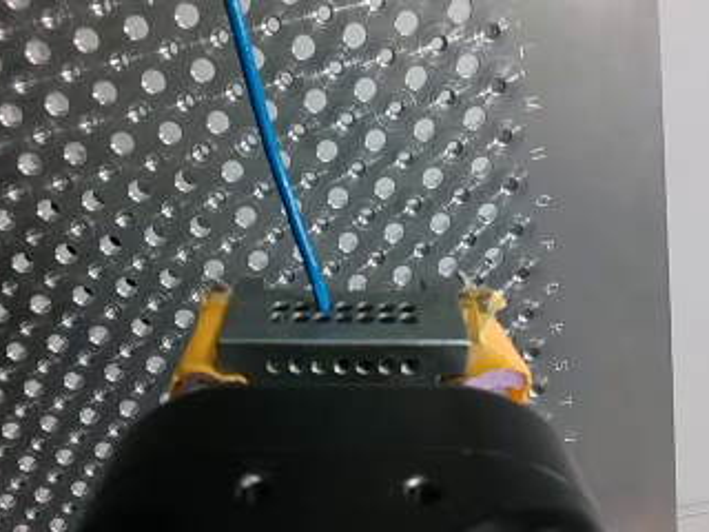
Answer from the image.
Along the camera's viewing axis, the surface at x=182, y=335 is 0.300 metres out.
As far as I can tell, the surface at x=49, y=47 is 0.252 metres from the camera.
In this image, the depth of the surface at x=282, y=233 is roughly 0.284 metres.
